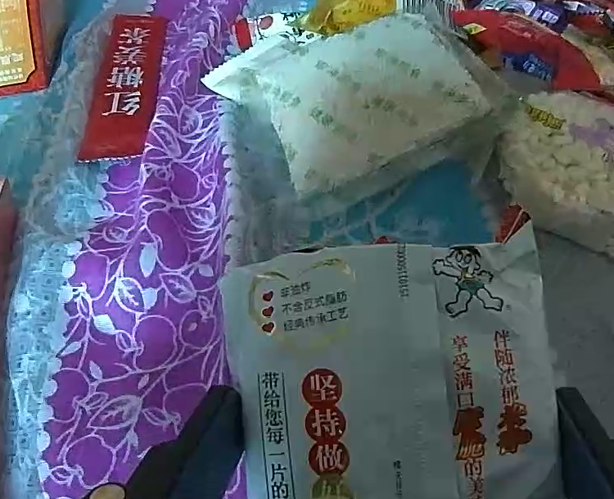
| farther item, point column 124, row 228 vs point column 458, row 13 | point column 458, row 13 |
| line length the purple-and-blue floral bedspread at column 131, row 292 to point column 589, row 475 | 14.6 centimeters |
| camera range to the purple-and-blue floral bedspread at column 131, row 292 | 16.6 centimeters |
